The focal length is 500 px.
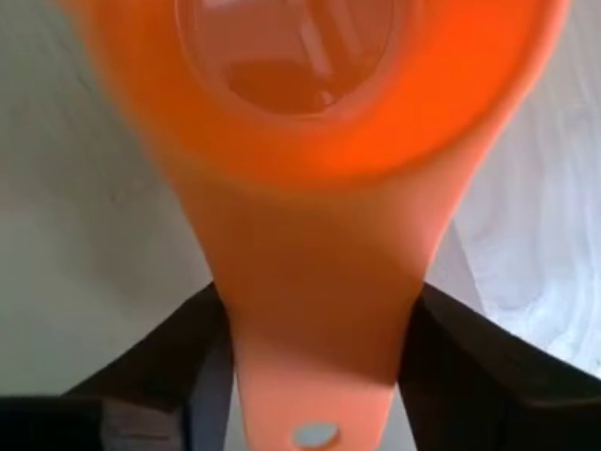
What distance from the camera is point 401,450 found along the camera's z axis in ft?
0.471

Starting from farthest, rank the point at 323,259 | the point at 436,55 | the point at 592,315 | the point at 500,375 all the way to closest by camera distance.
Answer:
the point at 592,315 > the point at 436,55 > the point at 323,259 > the point at 500,375

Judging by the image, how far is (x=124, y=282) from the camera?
131 mm

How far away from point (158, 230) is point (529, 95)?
99 mm

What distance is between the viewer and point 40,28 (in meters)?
0.118

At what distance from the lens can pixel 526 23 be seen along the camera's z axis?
11.8cm

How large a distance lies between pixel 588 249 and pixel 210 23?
0.110 m

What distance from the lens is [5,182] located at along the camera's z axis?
4.92 inches

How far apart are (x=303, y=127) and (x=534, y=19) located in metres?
0.060

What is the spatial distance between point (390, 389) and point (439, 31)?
7.8 centimetres

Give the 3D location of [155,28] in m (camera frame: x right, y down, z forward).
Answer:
(-0.034, -0.046, 0.111)

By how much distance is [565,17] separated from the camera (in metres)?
0.121

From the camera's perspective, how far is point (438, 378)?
0.078 metres

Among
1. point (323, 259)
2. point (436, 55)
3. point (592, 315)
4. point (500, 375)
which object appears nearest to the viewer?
point (500, 375)

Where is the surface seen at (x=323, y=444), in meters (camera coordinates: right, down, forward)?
(0.005, 0.049, 0.112)

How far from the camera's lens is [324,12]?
11.1 cm

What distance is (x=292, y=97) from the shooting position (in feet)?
0.384

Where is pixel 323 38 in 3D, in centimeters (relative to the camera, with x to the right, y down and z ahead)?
(0.5, -4.3, 11.3)

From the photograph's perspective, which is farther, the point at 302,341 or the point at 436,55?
the point at 436,55

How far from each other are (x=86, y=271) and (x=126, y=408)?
0.100 m

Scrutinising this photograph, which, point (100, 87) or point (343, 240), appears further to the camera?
point (100, 87)

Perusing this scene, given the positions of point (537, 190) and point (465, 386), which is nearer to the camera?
point (465, 386)

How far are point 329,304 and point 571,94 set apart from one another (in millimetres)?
84
